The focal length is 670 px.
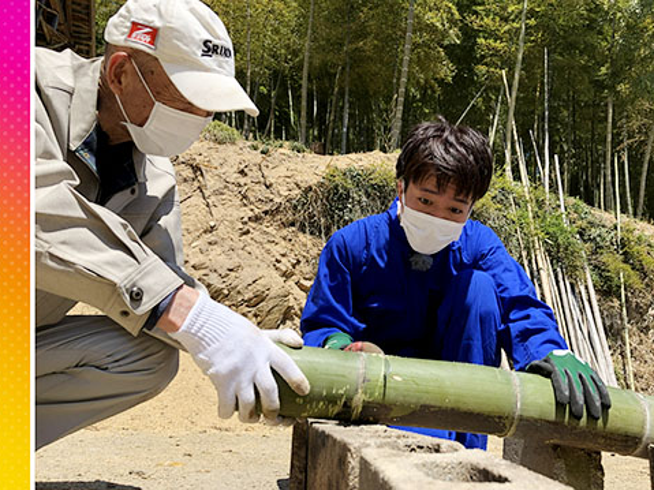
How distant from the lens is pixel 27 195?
1.46 meters

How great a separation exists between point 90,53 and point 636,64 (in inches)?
407

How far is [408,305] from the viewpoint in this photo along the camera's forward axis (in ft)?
8.57

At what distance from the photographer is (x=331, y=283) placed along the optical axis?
8.29 feet

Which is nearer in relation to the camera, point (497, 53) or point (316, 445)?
point (316, 445)

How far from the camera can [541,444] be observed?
212 centimetres

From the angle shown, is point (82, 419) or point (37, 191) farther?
point (82, 419)

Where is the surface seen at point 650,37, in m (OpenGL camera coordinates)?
(6.03, 3.87, -12.26)

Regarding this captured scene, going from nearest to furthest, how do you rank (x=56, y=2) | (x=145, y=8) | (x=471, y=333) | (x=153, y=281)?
1. (x=153, y=281)
2. (x=145, y=8)
3. (x=471, y=333)
4. (x=56, y=2)

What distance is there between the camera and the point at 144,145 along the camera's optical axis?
2086 millimetres

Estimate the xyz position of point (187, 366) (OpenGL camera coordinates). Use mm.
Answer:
(-1265, -1106, -6206)

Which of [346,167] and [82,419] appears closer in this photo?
[82,419]

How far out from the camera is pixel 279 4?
1352 centimetres

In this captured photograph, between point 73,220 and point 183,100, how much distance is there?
0.55 m

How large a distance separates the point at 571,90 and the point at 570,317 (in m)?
8.89

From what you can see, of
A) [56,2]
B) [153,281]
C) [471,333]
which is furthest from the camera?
[56,2]

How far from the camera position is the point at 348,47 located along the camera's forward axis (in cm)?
1339

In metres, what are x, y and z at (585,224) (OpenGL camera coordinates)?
(3.73, 0.30, -9.55)

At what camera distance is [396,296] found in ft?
8.58

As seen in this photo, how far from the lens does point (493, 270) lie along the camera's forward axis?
2617mm

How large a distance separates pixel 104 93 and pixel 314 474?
134 centimetres

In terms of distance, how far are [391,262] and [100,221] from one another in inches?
49.2

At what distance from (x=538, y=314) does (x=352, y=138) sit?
1473 cm
